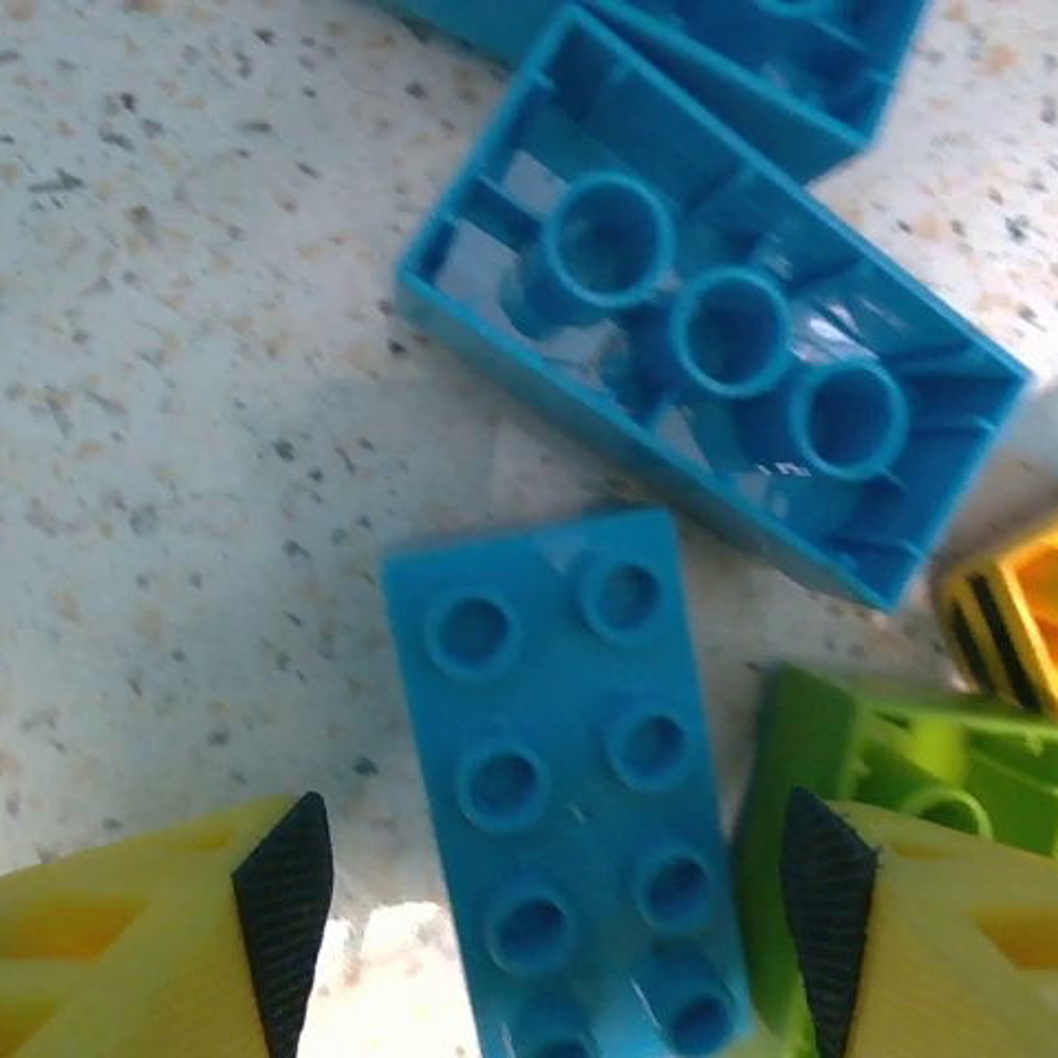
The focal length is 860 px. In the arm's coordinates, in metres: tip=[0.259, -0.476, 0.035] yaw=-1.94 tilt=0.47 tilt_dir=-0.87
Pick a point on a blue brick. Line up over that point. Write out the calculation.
Blue brick: at (558, 772)
Spot straight below the gripper: (558, 843)
Error right in the image ~ 0.000 m
Error up in the image ~ 0.009 m
Image right, in the arm's axes = (cos(yaw), sin(yaw)) = (cos(-1.94), sin(-1.94)) = (-0.361, -0.933)
Image up, in the arm's axes = (-sin(yaw), cos(yaw)) = (0.933, -0.361)
Move = error right * image right + error up * image up = 0.000 * (-0.361, -0.933) + 0.009 * (0.933, -0.361) = (0.008, -0.003) m
New position = tip + move = (0.259, -0.476) + (0.008, -0.003) = (0.267, -0.479) m
Distance to move = sqrt(0.008**2 + (-0.003)**2) = 0.009 m
Lined up already (within 0.02 m)? 0.009 < 0.02, so yes
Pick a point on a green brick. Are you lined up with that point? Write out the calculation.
Green brick: at (922, 761)
Spot straight below the gripper: (558, 843)
Error right in the image ~ 0.044 m
Error up in the image ~ 0.006 m
Image right, in the arm's axes = (cos(yaw), sin(yaw)) = (cos(-1.94), sin(-1.94)) = (-0.361, -0.933)
Image up, in the arm's axes = (-sin(yaw), cos(yaw)) = (0.933, -0.361)
Move = error right * image right + error up * image up = 0.044 * (-0.361, -0.933) + 0.006 * (0.933, -0.361) = (-0.010, -0.043) m
New position = tip + move = (0.259, -0.476) + (-0.010, -0.043) = (0.249, -0.519) m
Distance to move = sqrt((-0.010)**2 + (-0.043)**2) = 0.044 m
Lined up (within 0.02 m)? 0.044 >= 0.02, so no
